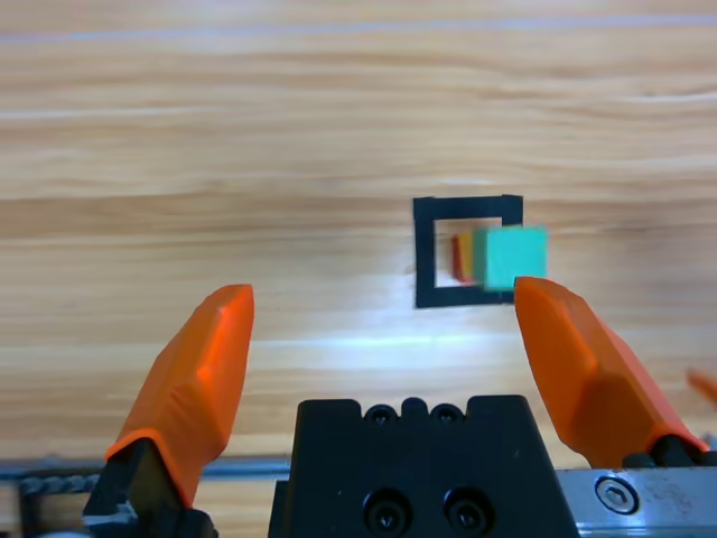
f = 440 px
> Checking: how far is the point at (476, 508) from the green cube seen at (510, 256)? (in cm) No need to be exact.
Around 28cm
> The point at (476, 508) or the green cube seen at (510, 256), farther from camera?
The green cube seen at (510, 256)
> Say whether the point at (223, 472) is located less than 70cm from the camera that shot this. (Y/N)
Y
> Work out how far the point at (231, 279) is from the point at (305, 259). (in cm) No need to be exact.
Around 7cm
> Say the depth of the point at (231, 279). (in cm) No need to be exact.
Around 41cm
> how far is it the point at (530, 193) to the point at (611, 79)
(in cm) No need to be exact.
Around 13cm
> Distance from the point at (22, 91) to the point at (223, 472)? (in cm) No need to be exact.
Around 40cm
